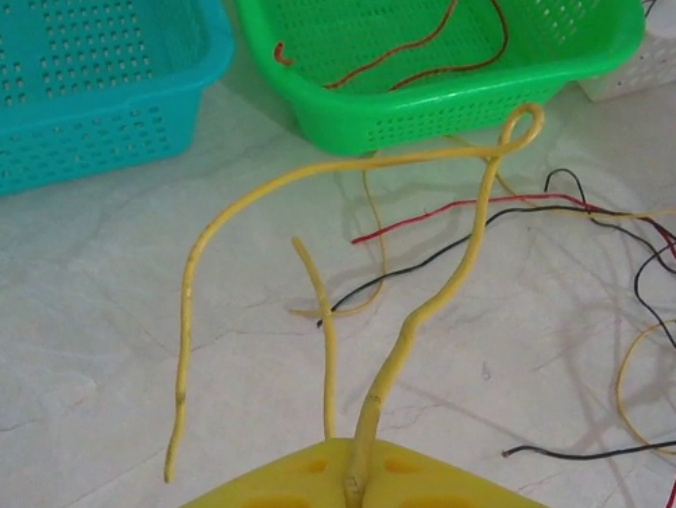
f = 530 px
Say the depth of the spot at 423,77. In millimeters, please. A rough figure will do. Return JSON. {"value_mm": 427}
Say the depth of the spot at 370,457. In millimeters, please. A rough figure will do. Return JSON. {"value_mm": 81}
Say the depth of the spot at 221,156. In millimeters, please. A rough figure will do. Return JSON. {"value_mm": 385}
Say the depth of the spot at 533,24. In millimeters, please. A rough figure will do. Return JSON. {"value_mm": 428}
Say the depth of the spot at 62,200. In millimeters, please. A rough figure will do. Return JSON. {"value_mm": 359}
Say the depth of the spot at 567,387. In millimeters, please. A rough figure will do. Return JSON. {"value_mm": 334}
